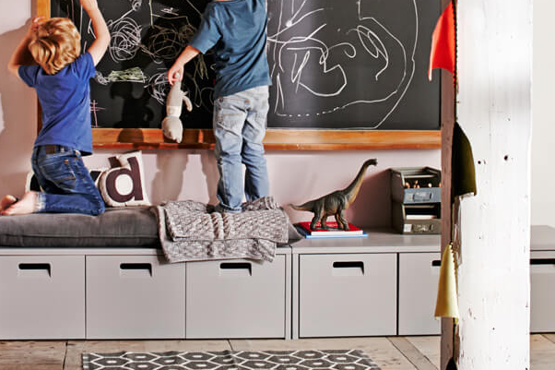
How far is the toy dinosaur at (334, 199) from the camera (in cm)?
390.6
